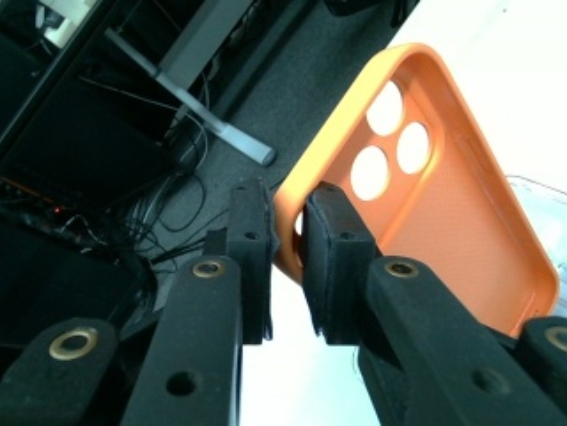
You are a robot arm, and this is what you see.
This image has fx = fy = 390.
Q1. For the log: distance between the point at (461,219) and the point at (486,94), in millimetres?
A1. The actual distance between the point at (461,219) and the point at (486,94) is close to 141 mm.

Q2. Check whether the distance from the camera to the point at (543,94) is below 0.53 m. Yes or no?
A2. yes

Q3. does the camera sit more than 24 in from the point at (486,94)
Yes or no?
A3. no

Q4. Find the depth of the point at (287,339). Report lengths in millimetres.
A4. The point at (287,339) has a depth from the camera of 267 mm.

